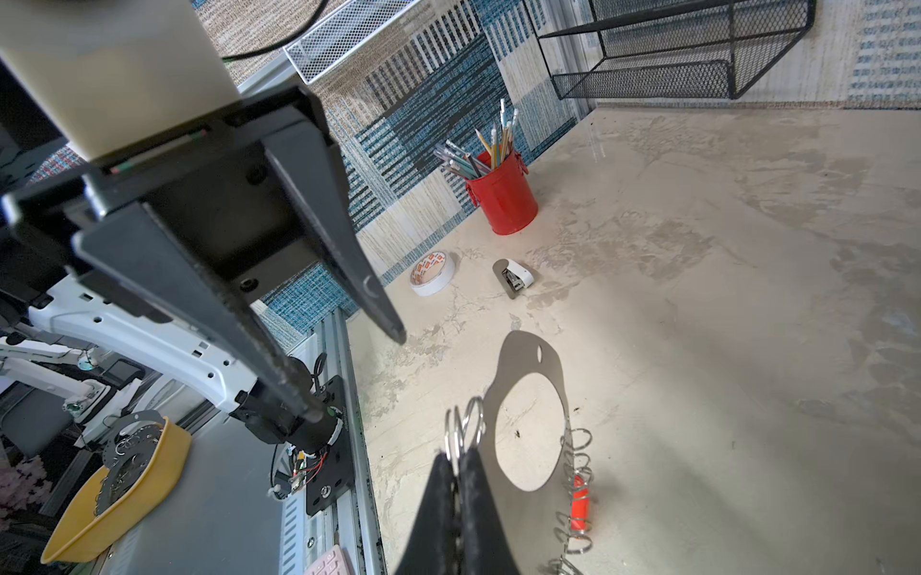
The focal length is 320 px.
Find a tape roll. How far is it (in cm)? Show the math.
Location: (433, 272)
Edges: (414, 291), (449, 256)
Apparent span = √((449 - 414)² + (291 - 256)²) = 49 px
Real span ≈ 8.7 cm
Depth = focal length · real span / apparent span = 320 · 8.7 / 49 = 56.8 cm
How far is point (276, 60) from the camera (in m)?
0.522
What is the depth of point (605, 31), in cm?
60.2
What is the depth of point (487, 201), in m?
0.547
